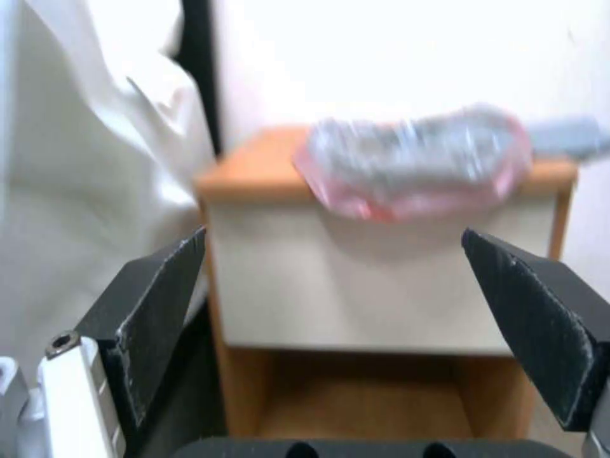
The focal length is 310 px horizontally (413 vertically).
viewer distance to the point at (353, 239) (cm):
32.7
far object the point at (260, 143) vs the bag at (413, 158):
point at (260, 143)
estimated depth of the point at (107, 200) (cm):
18.8
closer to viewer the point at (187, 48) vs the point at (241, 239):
point at (241, 239)
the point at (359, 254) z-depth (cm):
33.1
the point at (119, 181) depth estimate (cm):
18.7
